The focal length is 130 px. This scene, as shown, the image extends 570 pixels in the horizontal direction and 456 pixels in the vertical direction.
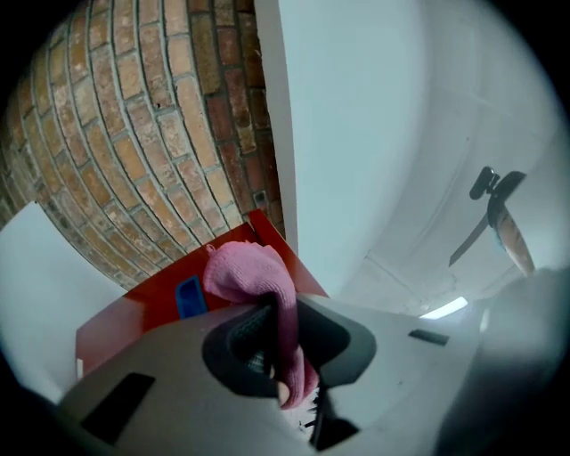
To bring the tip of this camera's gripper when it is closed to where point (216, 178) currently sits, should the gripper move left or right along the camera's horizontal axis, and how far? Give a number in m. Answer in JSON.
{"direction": "left", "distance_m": 0.194}

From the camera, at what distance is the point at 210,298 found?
129mm

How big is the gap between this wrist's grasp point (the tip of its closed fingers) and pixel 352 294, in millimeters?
2851

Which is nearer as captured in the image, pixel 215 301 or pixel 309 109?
pixel 215 301

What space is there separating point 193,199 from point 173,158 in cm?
12.1

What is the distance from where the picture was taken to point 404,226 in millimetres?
1460

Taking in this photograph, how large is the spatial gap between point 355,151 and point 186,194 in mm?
518

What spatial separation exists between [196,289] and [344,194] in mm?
514

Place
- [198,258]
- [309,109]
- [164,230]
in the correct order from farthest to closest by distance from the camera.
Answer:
[164,230] → [309,109] → [198,258]

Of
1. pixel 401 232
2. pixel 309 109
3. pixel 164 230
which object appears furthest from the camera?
pixel 401 232

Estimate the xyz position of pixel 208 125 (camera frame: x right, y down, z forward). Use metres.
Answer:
(-0.179, -0.247, 0.248)

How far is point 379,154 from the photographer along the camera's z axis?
46.0 centimetres

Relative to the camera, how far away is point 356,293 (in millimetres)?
2247

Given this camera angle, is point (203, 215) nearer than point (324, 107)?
No

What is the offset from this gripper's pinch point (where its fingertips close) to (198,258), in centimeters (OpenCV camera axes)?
(-12.8, -1.2, 5.7)

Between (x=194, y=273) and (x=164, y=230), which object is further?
(x=164, y=230)

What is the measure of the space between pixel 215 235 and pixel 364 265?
2.376 metres

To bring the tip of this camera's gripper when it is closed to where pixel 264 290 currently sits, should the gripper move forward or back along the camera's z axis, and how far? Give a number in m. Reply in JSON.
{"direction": "back", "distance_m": 0.019}

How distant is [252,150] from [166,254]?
1.386 feet

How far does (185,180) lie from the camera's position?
0.952 feet

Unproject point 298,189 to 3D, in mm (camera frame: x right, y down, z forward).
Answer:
(38, -104, 343)

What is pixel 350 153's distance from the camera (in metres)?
0.360

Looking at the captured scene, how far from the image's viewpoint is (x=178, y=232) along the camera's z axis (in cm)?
34.7

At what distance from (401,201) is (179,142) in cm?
210.6

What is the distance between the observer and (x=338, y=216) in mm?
555

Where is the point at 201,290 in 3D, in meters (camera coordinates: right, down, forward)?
(-0.095, 0.072, 0.134)

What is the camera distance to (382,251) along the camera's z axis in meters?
1.803
